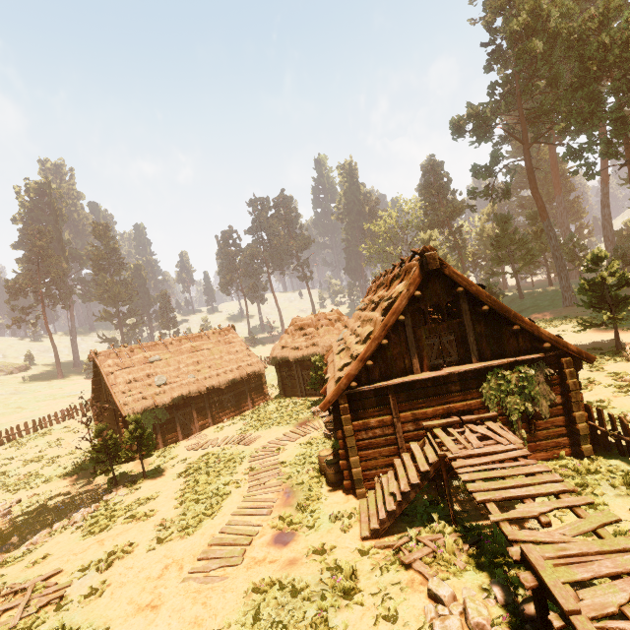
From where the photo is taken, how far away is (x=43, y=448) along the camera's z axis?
26.5 metres

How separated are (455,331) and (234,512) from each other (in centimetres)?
1034

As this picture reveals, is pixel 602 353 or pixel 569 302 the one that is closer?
pixel 602 353

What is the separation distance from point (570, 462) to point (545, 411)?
1.63 metres

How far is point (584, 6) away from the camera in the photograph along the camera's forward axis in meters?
38.1

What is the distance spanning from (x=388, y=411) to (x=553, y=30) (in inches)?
1598

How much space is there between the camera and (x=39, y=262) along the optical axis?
206 ft

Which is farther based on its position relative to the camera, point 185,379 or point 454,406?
point 185,379

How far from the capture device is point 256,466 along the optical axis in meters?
14.9

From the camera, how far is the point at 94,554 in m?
10.8

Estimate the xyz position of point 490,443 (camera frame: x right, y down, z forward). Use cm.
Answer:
(481, 352, 862)

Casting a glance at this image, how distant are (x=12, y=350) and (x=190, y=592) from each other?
99643mm

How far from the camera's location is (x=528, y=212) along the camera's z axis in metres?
45.0

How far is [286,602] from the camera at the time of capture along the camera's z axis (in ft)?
23.3

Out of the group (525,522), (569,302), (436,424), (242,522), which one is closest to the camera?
(525,522)

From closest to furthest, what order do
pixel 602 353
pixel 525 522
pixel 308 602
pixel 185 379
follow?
1. pixel 308 602
2. pixel 525 522
3. pixel 602 353
4. pixel 185 379

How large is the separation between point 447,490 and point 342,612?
3.90 meters

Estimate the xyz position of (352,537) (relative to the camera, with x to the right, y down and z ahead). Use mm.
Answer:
(1099, 6464, 9133)

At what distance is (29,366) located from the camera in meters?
67.6

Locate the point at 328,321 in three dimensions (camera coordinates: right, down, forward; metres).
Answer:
(1.08, 0.52, 25.62)

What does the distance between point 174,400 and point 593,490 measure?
78.2 feet

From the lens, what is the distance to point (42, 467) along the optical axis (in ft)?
75.4

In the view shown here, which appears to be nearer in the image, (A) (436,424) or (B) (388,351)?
(A) (436,424)
